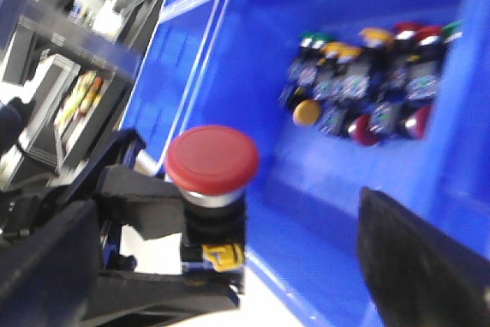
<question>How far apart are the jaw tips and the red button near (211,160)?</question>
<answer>5.0 cm</answer>
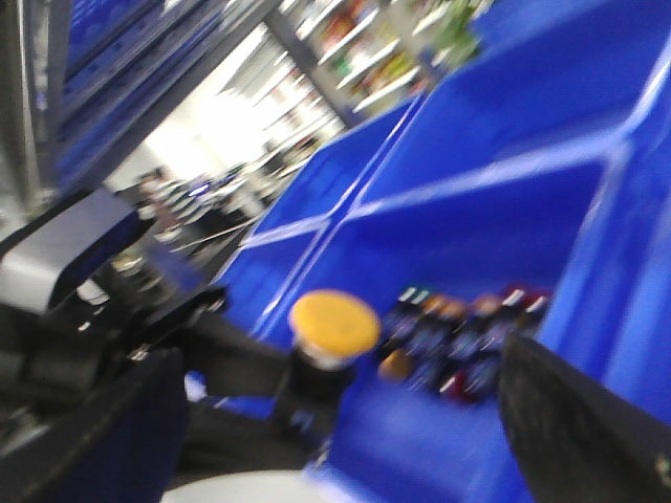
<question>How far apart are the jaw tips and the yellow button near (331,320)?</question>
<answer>9.9 cm</answer>
